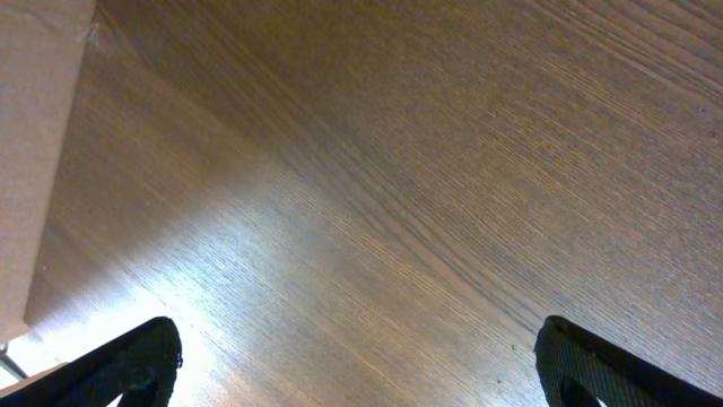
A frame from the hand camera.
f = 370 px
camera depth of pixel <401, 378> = 29.2 centimetres
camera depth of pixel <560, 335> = 8.5 centimetres
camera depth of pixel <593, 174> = 21.7 centimetres
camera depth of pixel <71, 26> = 31.2 centimetres
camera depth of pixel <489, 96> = 22.5 centimetres
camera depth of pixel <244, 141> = 29.1 centimetres
